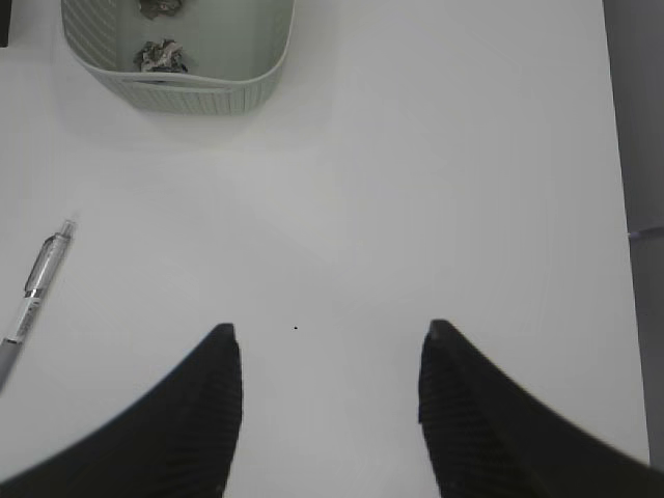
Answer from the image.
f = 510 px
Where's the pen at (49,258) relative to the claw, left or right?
left
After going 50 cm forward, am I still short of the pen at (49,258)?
no
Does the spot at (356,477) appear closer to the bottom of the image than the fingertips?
yes
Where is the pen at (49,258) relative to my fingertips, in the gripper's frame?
left: 21.2 cm; down: 11.2 cm; forward: 25.8 cm
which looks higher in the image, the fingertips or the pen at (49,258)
the pen at (49,258)
